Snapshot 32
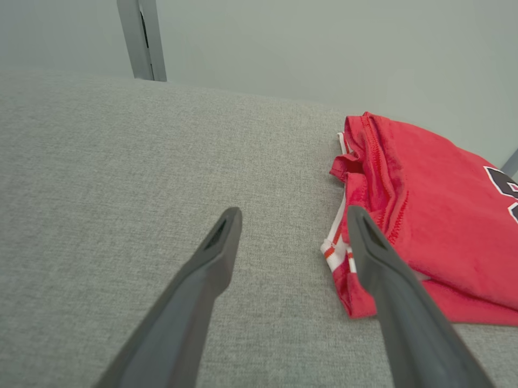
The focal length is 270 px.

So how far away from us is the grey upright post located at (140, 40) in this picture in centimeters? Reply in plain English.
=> Relative to the camera, the grey upright post located at (140, 40) sits at a depth of 58.1 centimeters.
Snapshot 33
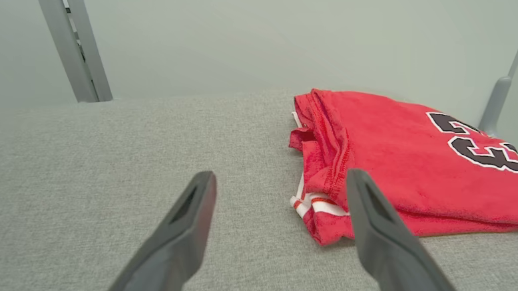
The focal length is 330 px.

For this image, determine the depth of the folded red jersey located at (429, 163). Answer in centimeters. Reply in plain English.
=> The range from the camera to the folded red jersey located at (429, 163) is 26.6 centimeters.
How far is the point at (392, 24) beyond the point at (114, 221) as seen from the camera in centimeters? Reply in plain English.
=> In this image, the point at (392, 24) is behind the point at (114, 221) by roughly 46.8 centimeters.
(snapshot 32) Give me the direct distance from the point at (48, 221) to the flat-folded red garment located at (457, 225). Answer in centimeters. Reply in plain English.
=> The straight-line distance between the point at (48, 221) and the flat-folded red garment located at (457, 225) is 25.9 centimeters.
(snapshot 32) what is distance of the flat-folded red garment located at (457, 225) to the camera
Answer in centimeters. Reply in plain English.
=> The z-distance from the camera to the flat-folded red garment located at (457, 225) is 16.7 centimeters.
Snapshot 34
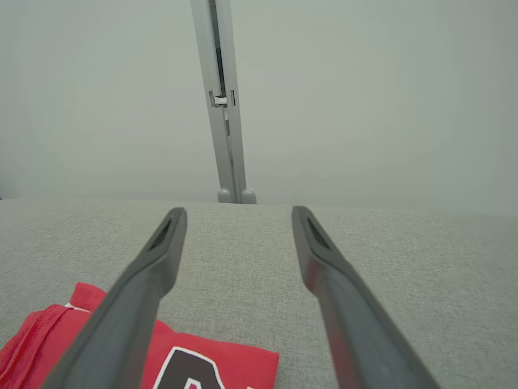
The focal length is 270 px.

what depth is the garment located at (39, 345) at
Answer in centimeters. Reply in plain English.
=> The distance from the camera to the garment located at (39, 345) comes out to 18.0 centimeters.
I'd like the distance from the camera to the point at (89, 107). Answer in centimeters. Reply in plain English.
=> The distance between the lens and the point at (89, 107) is 69.0 centimeters.
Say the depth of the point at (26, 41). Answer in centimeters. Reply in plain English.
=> From the viewpoint of this photo, the point at (26, 41) is 62.3 centimeters away.
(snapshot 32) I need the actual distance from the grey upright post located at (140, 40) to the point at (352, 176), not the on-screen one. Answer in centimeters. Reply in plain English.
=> The Euclidean distance from the grey upright post located at (140, 40) to the point at (352, 176) measures 59.7 centimeters.
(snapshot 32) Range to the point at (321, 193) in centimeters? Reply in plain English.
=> The distance between the lens and the point at (321, 193) is 20.8 centimeters.
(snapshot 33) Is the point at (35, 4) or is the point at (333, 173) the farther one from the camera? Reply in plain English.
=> From the camera's viewpoint, the farther of the point at (35, 4) and the point at (333, 173) is the point at (35, 4).
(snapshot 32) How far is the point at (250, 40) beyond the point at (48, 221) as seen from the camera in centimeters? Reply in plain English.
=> From the camera, the point at (250, 40) is more distant than the point at (48, 221) by 38.8 centimeters.
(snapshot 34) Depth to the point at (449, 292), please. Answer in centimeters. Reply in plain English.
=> The point at (449, 292) has a depth from the camera of 26.8 centimeters.
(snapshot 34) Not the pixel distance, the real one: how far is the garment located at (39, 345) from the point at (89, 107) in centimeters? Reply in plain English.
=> Measured in 3D, the distance from the garment located at (39, 345) to the point at (89, 107) is 69.6 centimeters.
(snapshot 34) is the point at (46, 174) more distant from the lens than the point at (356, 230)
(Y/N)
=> Y
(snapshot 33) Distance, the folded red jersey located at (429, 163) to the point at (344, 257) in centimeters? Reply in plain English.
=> The vector from the folded red jersey located at (429, 163) to the point at (344, 257) has a length of 11.4 centimeters.
